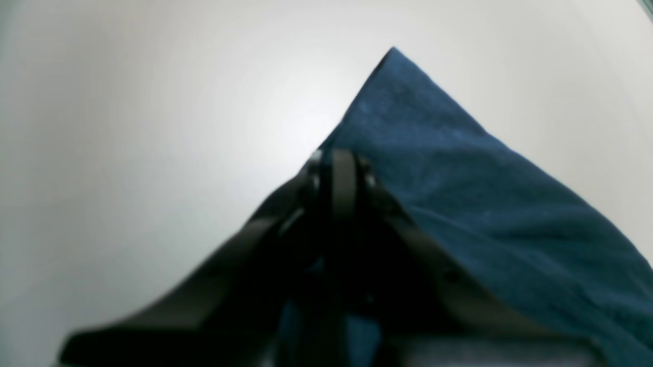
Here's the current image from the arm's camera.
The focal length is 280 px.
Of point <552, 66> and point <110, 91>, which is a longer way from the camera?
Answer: point <552, 66>
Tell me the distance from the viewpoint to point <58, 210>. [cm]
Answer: Roughly 10.7 centimeters.
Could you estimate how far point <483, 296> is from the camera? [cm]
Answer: Roughly 5.8 centimeters from the viewpoint.
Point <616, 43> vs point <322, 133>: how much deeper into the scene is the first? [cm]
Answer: My estimate is 9.4 centimeters.
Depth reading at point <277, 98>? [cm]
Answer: The camera is 14.3 centimeters from point <277, 98>.
